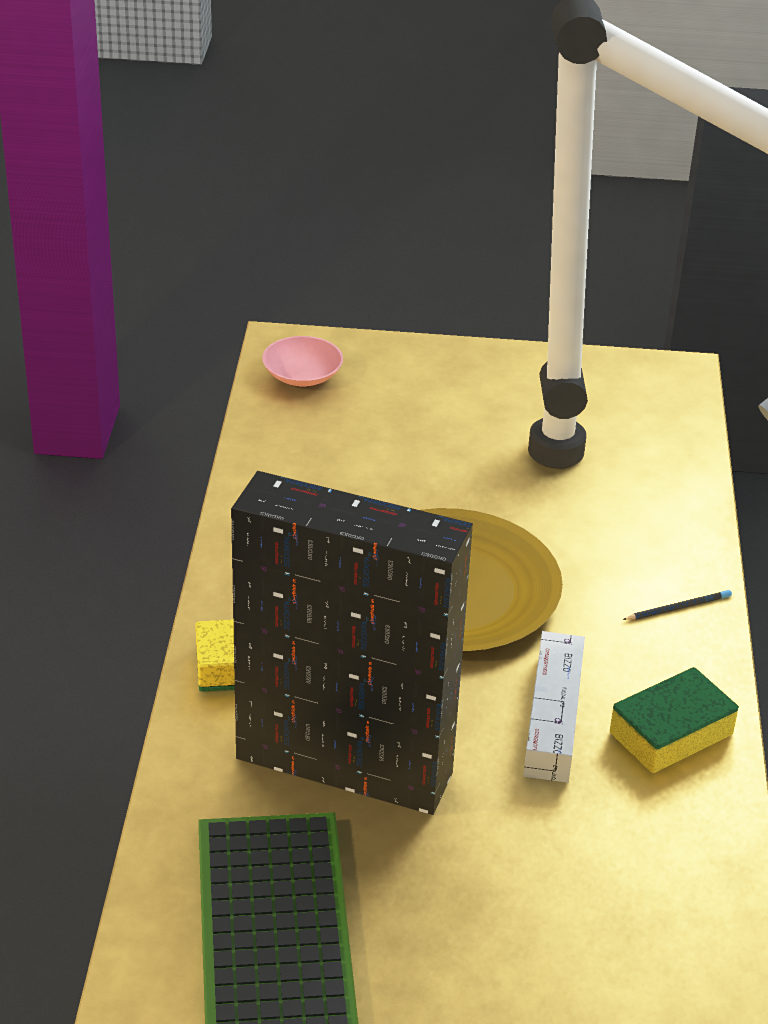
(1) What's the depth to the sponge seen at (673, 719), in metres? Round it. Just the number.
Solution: 1.9
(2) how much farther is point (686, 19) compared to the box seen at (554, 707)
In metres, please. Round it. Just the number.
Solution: 2.3
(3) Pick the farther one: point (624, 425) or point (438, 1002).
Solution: point (624, 425)
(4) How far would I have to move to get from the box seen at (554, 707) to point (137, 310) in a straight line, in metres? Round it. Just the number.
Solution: 2.2
